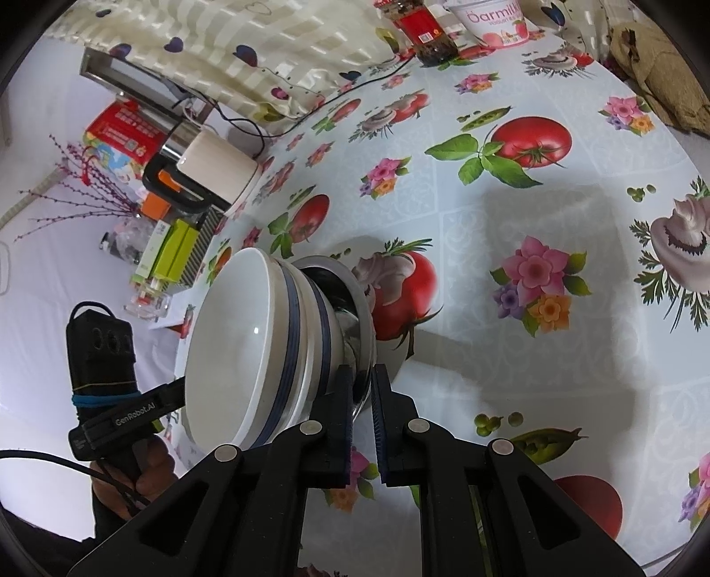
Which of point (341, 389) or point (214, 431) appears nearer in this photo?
point (341, 389)

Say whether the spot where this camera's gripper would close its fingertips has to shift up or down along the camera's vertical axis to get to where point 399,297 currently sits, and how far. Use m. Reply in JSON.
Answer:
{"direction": "up", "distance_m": 0.040}

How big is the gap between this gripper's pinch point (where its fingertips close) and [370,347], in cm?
1.6

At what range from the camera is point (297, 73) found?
404mm

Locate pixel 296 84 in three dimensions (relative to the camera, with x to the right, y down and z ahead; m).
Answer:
(-0.122, -0.458, 0.431)

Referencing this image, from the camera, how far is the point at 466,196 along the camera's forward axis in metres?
0.17

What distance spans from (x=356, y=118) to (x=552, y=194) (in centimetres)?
31.9

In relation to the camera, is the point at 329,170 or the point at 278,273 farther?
the point at 329,170

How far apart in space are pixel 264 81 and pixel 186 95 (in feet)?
0.93

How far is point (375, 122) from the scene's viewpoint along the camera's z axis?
0.30 metres

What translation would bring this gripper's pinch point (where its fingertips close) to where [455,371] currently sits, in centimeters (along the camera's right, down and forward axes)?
(5.4, 0.1, 0.8)

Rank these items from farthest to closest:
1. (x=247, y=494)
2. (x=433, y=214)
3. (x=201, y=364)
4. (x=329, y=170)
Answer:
(x=329, y=170) > (x=433, y=214) > (x=201, y=364) > (x=247, y=494)

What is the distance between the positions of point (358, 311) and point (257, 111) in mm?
595

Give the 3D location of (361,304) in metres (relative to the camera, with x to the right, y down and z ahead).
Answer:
(0.004, 0.001, 0.141)

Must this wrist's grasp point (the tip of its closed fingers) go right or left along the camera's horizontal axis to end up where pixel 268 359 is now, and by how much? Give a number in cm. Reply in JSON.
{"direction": "left", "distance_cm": 3.1}

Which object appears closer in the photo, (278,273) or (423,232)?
(278,273)

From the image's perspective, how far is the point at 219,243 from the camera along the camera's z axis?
523 mm

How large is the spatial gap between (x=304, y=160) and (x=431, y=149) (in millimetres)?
249

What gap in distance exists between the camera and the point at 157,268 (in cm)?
53.5

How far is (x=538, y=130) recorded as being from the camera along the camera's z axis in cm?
14.4

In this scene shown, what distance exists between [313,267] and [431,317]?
0.260 feet

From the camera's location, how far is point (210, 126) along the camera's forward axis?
570mm

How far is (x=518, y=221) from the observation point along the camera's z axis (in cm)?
14.0

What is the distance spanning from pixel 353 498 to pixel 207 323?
151 mm

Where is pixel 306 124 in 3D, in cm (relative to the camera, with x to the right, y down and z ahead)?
(-10.2, -37.9, 48.9)

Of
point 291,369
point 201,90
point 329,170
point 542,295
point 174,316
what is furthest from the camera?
point 174,316

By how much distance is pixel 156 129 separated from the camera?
0.51 metres
